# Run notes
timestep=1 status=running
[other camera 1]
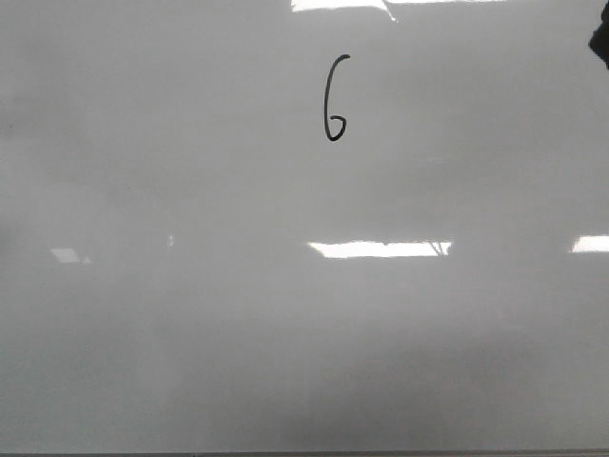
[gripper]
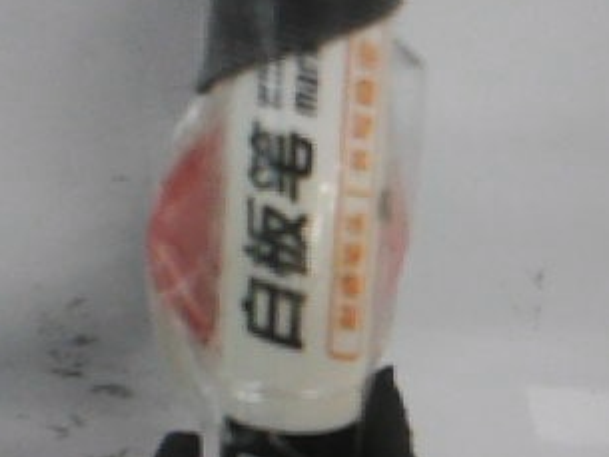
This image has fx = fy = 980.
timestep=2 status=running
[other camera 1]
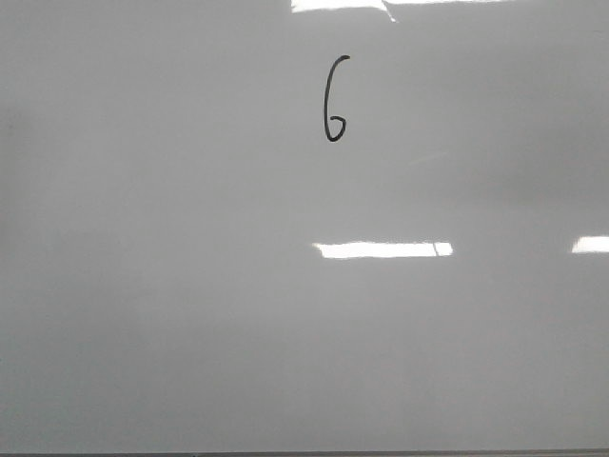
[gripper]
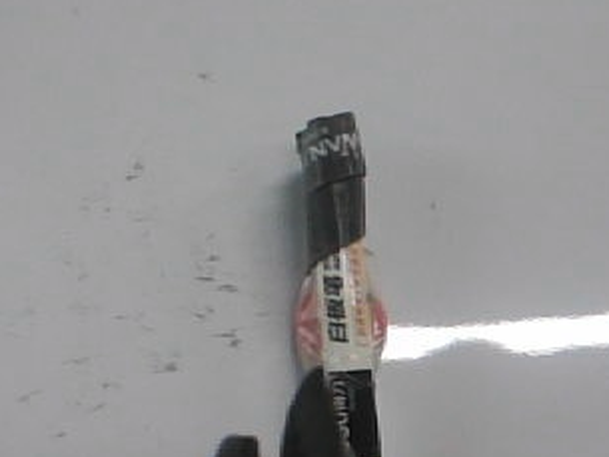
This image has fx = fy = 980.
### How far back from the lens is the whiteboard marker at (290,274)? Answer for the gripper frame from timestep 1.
Approx. 10.3 cm

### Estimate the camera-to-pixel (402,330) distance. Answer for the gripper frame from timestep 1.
Approx. 16.3 cm

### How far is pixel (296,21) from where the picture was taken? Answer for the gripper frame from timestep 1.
Approx. 9.9 cm

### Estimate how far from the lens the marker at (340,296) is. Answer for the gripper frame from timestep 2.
Approx. 30.1 cm

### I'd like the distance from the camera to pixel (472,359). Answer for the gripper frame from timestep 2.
Approx. 32.4 cm

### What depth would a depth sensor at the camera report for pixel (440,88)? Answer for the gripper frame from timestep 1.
Approx. 14.3 cm

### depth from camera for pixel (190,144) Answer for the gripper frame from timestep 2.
Approx. 33.4 cm

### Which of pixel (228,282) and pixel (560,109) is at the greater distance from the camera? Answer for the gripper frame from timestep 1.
Pixel (560,109)

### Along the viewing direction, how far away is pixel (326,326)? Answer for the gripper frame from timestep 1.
Approx. 10.4 cm

